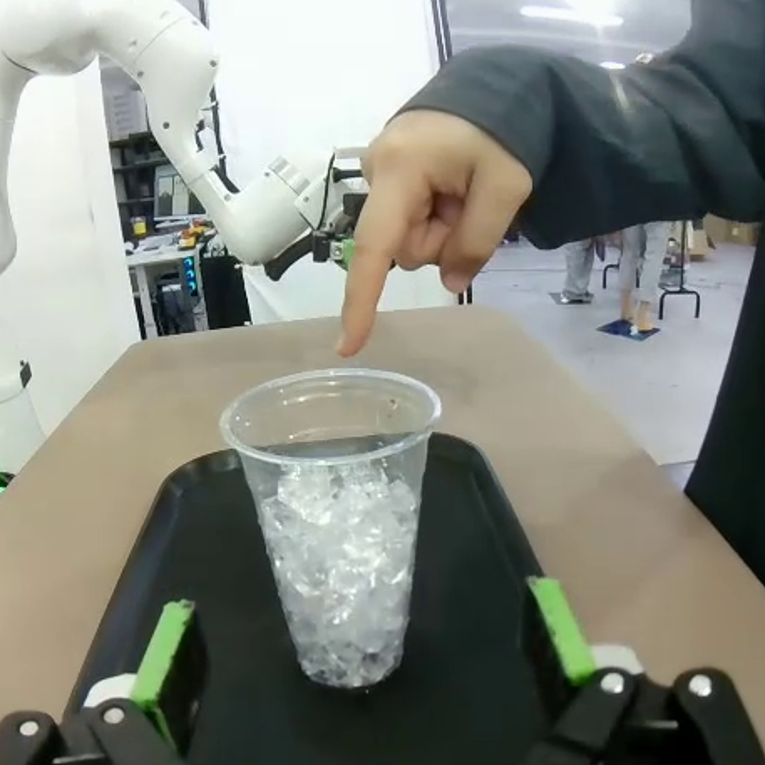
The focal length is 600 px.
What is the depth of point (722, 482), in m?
0.38
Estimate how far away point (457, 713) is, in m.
0.26
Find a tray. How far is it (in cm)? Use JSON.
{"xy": [454, 718], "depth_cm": 26.1}
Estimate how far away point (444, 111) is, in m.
0.25
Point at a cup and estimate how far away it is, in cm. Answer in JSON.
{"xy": [323, 534], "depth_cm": 23.7}
